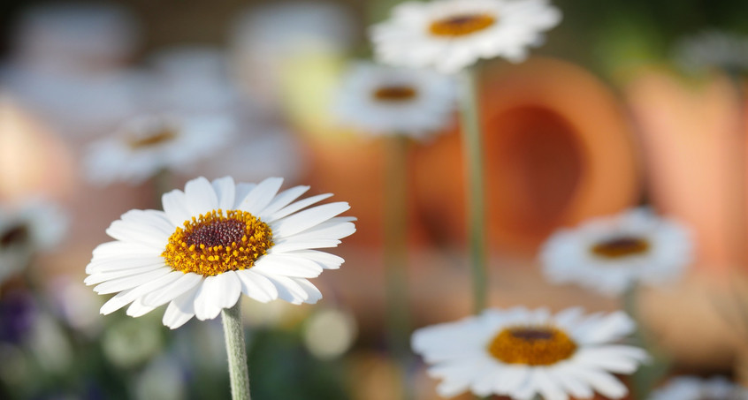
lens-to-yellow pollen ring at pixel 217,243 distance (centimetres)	24
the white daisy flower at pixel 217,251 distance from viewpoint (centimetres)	24
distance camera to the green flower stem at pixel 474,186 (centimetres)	34
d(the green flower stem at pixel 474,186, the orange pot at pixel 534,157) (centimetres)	32
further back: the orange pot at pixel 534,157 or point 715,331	orange pot at pixel 534,157
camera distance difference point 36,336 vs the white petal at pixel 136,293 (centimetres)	22
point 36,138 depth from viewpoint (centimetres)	72
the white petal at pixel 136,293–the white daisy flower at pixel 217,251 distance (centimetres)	2
